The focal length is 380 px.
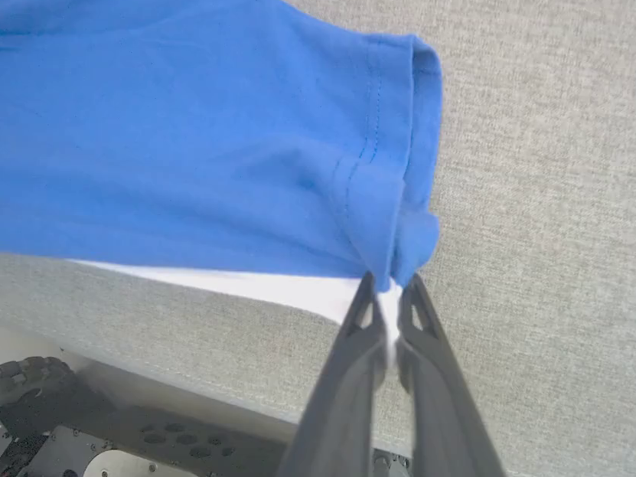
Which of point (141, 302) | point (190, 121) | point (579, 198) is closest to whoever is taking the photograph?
point (579, 198)

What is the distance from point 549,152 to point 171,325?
0.20 meters

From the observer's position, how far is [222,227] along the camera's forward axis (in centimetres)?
17.1

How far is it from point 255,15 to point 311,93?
0.142 feet

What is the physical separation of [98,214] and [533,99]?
0.20 meters

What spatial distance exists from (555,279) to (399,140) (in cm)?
9.0

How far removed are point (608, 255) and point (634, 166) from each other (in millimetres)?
39

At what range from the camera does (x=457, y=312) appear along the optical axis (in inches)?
6.31

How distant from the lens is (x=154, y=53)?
19.0cm

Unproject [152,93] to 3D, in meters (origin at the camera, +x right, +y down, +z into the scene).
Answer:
(-0.076, -0.068, 0.191)

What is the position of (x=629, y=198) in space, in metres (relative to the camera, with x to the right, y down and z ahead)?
(0.130, -0.017, 0.139)

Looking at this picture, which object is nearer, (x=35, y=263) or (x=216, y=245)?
(x=216, y=245)

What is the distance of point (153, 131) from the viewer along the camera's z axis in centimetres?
18.8

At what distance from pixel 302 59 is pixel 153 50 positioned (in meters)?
0.07

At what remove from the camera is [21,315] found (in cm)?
23.1

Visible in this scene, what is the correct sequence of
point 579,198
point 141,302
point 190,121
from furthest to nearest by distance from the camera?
point 141,302 > point 190,121 > point 579,198

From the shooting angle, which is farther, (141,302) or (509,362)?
(141,302)

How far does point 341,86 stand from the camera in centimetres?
16.3

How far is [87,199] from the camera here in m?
0.19

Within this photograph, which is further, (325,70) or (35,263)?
(35,263)

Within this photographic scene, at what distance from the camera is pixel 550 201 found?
0.15 metres

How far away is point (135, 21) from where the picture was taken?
19.1cm

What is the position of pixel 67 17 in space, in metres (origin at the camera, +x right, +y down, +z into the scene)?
(-0.118, -0.106, 0.197)
